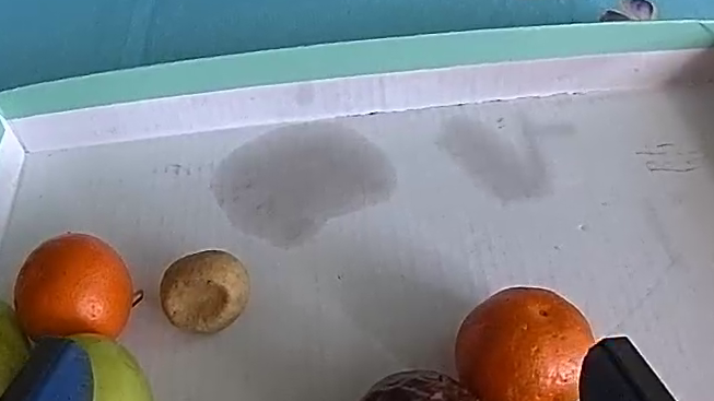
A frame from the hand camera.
To fit around the small tan fruit, the fingers should spread 2.5cm.
From the viewpoint of this photo, the small tan fruit is 17.7cm away.
The shallow teal-rimmed tray is at a depth of 23.0cm.
